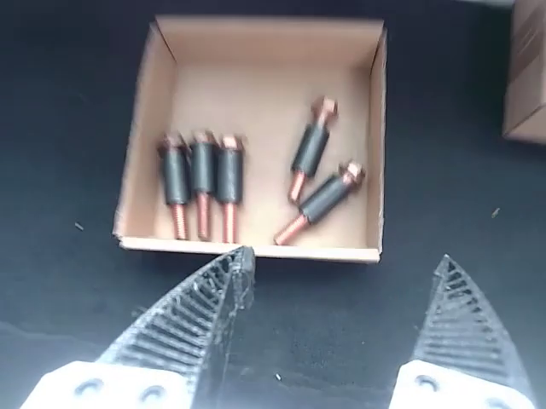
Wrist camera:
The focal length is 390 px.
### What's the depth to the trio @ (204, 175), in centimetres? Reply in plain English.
From where the picture was taken, the trio @ (204, 175) is about 27.1 centimetres away.

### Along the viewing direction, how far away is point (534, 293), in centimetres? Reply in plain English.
The range from the camera to point (534, 293) is 25.3 centimetres.

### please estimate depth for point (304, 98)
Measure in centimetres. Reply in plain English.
The range from the camera to point (304, 98) is 29.2 centimetres.

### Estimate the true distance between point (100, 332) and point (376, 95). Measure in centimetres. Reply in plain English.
Point (376, 95) lies at a distance from point (100, 332) of about 25.6 centimetres.

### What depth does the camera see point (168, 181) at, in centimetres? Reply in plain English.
From the viewpoint of this photo, point (168, 181) is 26.8 centimetres away.

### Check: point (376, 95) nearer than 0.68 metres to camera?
yes

